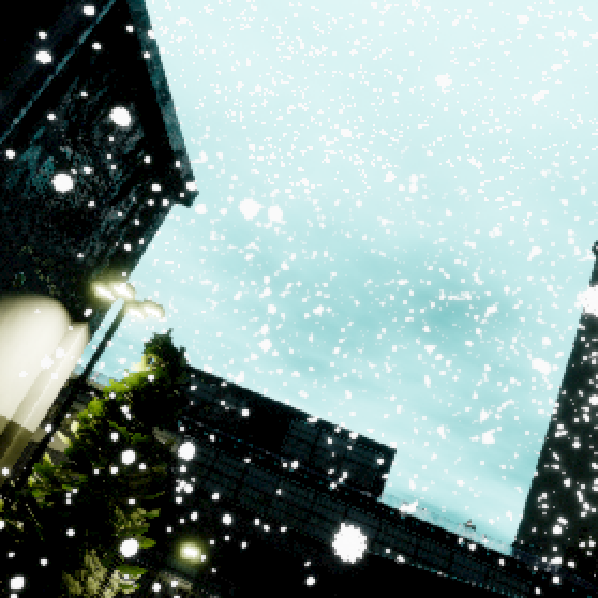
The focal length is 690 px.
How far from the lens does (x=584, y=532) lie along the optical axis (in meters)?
43.5

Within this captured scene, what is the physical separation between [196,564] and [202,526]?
121 cm

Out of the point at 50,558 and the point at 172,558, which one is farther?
the point at 172,558

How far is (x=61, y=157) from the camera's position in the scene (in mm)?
20060

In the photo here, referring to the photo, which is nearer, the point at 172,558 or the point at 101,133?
the point at 101,133

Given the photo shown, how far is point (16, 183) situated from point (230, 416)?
1450 centimetres

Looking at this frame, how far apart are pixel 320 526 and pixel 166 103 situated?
50.6 ft

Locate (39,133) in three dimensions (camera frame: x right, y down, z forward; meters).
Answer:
(-6.95, -4.53, 18.51)

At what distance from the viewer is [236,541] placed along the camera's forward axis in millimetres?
24615

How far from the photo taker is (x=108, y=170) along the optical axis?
22.6 meters

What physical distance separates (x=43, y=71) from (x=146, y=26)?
19.0ft

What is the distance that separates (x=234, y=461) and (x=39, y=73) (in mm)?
15868

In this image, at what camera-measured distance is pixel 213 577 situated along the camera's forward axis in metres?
24.3

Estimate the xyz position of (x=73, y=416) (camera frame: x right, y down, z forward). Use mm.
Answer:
(-8360, 4257, 26709)

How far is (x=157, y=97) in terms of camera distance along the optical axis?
21.6m

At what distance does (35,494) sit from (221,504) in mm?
6294

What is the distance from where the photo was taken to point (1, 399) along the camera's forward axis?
2197 cm

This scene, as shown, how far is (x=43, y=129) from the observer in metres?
18.6

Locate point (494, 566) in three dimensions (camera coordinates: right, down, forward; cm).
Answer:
(671, 899, 2405)

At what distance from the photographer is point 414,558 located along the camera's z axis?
24.3 metres
